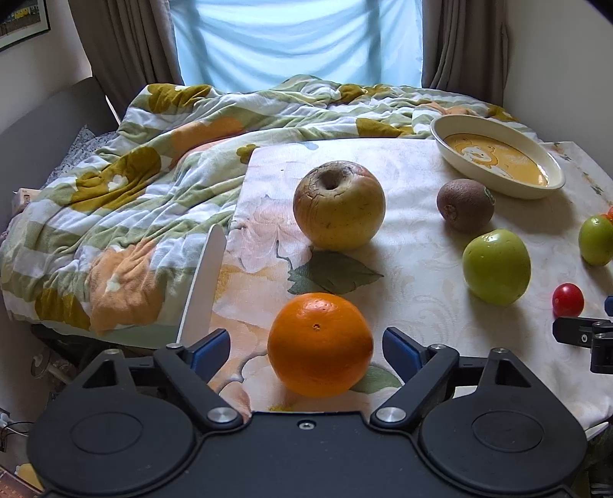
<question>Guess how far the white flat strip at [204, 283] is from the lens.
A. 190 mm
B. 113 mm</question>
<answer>A.</answer>
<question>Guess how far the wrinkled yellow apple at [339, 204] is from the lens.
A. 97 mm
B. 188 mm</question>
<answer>B.</answer>
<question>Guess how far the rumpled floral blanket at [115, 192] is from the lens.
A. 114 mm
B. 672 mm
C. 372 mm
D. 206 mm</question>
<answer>B.</answer>
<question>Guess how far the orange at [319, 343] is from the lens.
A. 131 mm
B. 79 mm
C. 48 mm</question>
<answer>A.</answer>
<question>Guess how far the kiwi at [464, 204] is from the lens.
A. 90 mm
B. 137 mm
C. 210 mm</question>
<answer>C.</answer>
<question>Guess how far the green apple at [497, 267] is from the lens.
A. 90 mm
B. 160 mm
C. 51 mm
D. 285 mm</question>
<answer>B.</answer>
